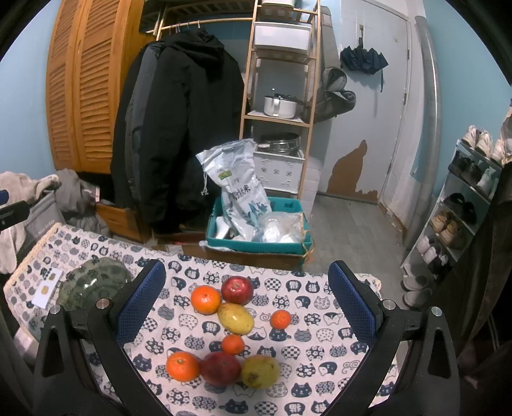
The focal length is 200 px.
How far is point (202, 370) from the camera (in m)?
0.243
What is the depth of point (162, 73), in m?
0.524
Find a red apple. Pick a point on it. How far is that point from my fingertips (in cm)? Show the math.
Where the fingertips would meet: pixel (249, 261), depth ≈ 12.9 cm
Red apple: pixel (236, 289), depth ≈ 39.4 cm
Ahead = object depth - fingertip depth = 39.4 - 12.9 = 26.5 cm
Right of the fingertips ≈ -2.4 cm
Down from the fingertips ≈ 13.9 cm
Distance = √(ahead² + right² + down²) = √(26.5² + (-2.4)² + 13.9²) = 30.0 cm
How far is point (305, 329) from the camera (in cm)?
36.9
